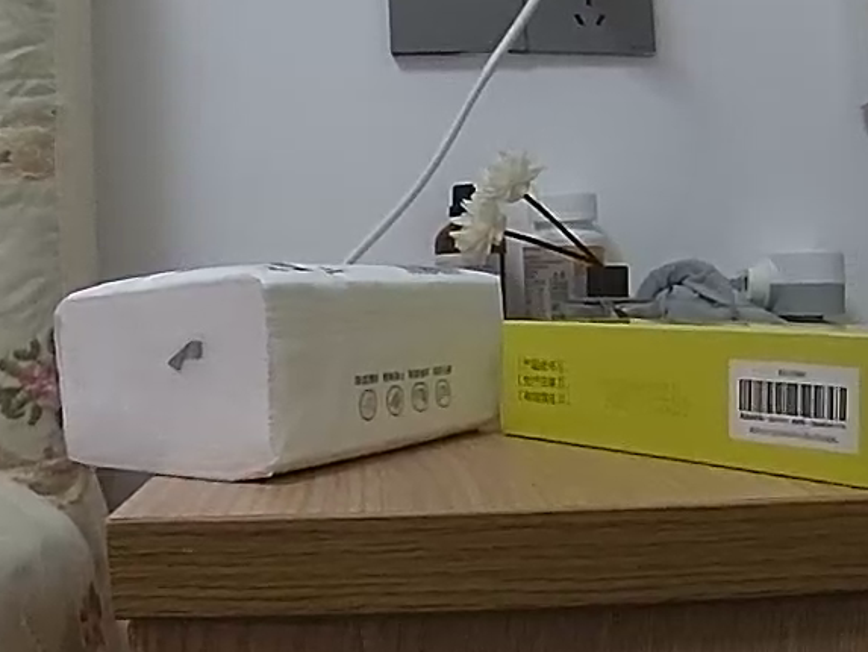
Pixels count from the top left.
[request] Is the white tissue pack under 14 cm wide?
[reply] Yes
[request] what's the camera-frame offset from the yellow box located at (853,408) to the white tissue pack located at (206,373) (left/right, up/down, forward/back)? (Unit: centimeters) No need to be exact. Positive means left and up and forward.
[reply] 17, 1, 5
